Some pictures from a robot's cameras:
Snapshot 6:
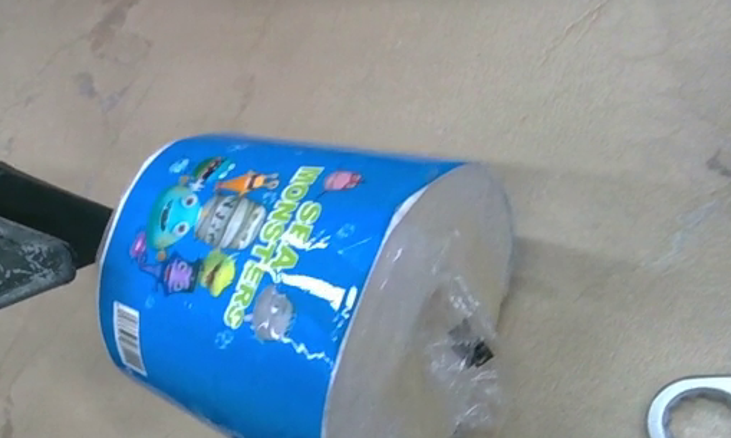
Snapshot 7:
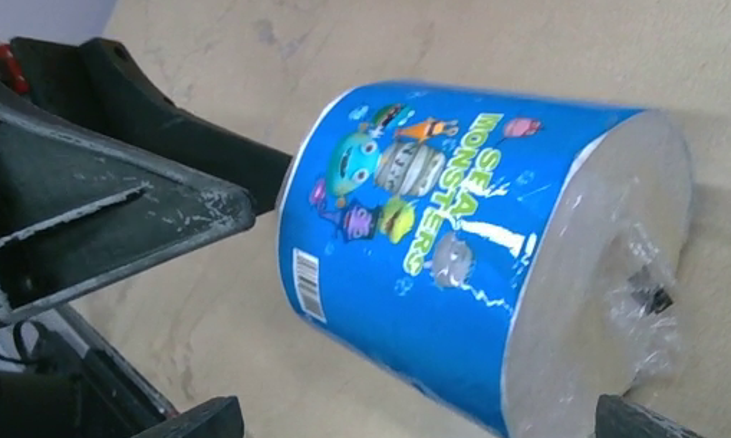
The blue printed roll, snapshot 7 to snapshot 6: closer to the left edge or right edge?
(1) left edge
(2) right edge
1

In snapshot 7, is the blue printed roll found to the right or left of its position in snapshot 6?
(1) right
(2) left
1

